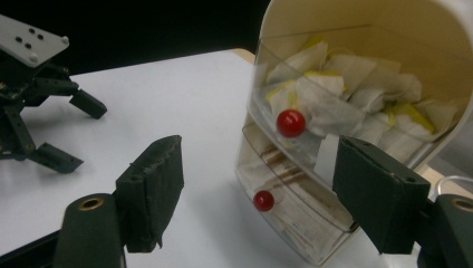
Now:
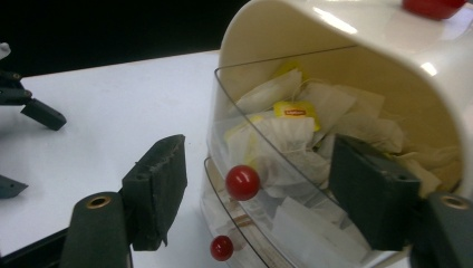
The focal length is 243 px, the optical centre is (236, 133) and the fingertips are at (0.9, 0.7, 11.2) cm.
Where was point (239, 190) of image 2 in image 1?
[290, 128]
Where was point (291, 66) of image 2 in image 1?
[317, 40]
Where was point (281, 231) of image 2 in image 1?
[324, 165]
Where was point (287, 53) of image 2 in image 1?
[313, 28]
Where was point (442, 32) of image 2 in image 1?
out of view
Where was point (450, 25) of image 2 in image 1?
out of view
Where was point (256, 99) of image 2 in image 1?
[289, 68]
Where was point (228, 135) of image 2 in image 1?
[269, 96]
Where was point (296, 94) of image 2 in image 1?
[322, 64]
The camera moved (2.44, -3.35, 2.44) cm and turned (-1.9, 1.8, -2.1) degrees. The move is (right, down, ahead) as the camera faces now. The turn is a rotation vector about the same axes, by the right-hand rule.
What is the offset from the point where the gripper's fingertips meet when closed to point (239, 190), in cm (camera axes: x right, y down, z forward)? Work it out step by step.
Same point in image 1: (290, 128)
Lens distortion: small
Without the rotation = (290, 128) rotated by (1.9, -1.8, 2.1) degrees = (282, 122)
Disparity in y = 122 - 190 = -68 px
Pixels from centre = 122 - 133 = -11 px
Depth = (focal length * move down - pixels from centre * move ahead) / disparity = (243 * (-3.35) - (-11) * 2.44) / (-68) = (-814.05 - (-26.84)) / (-68) = -787.21 / (-68) = 11.6 cm
Right of the camera = (x - centre x) * depth / focal length = (239 - 236) * 11.6 / 243 = 0.1 cm
Down from the camera = (y - centre y) * depth / focal length = (190 - 133) * 11.6 / 243 = 2.7 cm
From the fingertips = (right, down, depth) - fingertips = (0.1, 2.7, 11.6) - (0.9, 0.7, 11.2) = (-0.8, 2.0, 0.4) cm
If I closed now, would that point be between the fingertips? no
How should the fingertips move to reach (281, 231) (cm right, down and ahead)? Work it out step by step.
Same point in image 1: (324, 165)
Lens distortion: small
Without the rotation = (324, 165) rotated by (1.9, -1.8, 2.1) degrees = (314, 160)
Disparity in y = 160 - 231 = -71 px
Pixels from centre = 160 - 133 = 27 px
Depth = (focal length * move down - pixels from centre * move ahead) / disparity = (243 * (-3.35) - 27 * 2.44) / (-71) = (-814.05 - 65.88) / (-71) = -879.93 / (-71) = 12.4 cm
Right of the camera = (x - centre x) * depth / focal length = (281 - 236) * 12.4 / 243 = 2.3 cm
Down from the camera = (y - centre y) * depth / focal length = (231 - 133) * 12.4 / 243 = 5.0 cm
From the fingertips = (right, down, depth) - fingertips = (2.3, 5.0, 12.4) - (0.9, 0.7, 11.2) = (1.4, 4.3, 1.2) cm
If I closed now, would that point be between the fingertips? no
